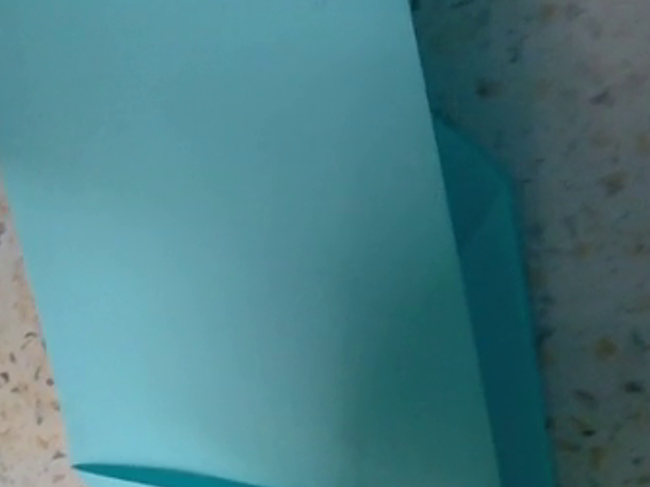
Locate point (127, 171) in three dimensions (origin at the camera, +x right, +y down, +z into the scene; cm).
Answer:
(-3.1, -1.1, 12.0)

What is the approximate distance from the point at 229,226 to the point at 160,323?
0.99 inches

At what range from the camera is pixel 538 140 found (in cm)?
9.8

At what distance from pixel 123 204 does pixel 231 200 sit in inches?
1.00

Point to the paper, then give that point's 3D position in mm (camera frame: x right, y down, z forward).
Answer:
[239, 214], at (-12, -4, 104)

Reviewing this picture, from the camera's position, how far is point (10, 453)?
0.16 metres

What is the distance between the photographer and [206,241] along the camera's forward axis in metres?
0.11

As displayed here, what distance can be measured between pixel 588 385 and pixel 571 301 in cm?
1.1

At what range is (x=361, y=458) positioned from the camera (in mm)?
99

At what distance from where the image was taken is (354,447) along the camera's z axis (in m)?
0.10

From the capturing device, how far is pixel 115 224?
0.12m

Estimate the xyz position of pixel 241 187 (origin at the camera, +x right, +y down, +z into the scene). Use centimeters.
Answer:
(-1.1, -0.7, 10.4)

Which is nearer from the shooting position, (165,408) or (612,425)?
(612,425)

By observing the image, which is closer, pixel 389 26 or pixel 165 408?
pixel 389 26

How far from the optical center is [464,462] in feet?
0.29

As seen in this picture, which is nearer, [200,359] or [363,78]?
[363,78]

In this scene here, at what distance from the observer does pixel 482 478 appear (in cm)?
8.9
